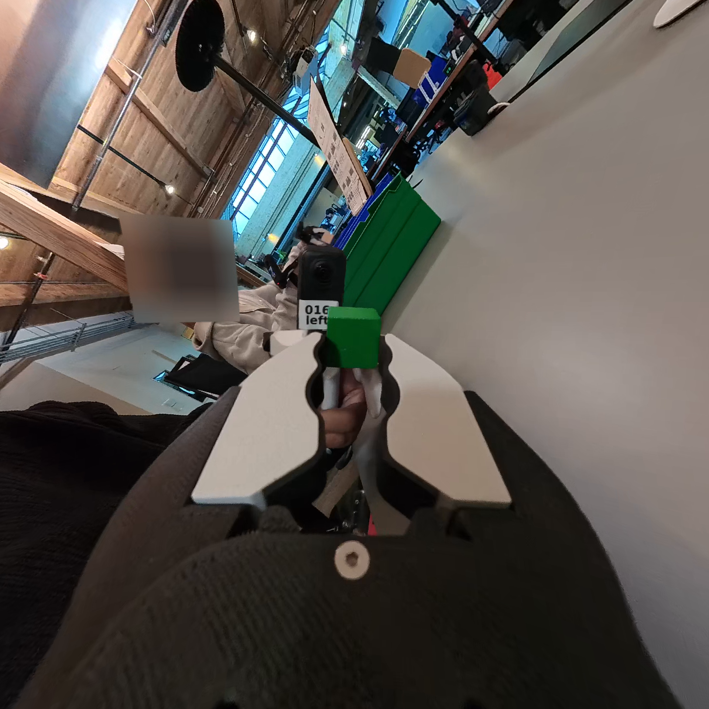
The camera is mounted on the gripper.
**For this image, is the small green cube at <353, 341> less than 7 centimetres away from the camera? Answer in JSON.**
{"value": false}

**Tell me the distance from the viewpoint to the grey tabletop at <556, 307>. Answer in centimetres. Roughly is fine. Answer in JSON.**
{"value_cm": 19}

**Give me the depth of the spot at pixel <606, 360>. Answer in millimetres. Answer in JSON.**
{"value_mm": 146}

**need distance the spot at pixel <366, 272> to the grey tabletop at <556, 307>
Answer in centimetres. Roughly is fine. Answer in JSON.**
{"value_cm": 33}

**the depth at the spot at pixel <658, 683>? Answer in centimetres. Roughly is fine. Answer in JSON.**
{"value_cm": 4}

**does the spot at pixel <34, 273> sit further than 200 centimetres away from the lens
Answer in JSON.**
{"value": true}

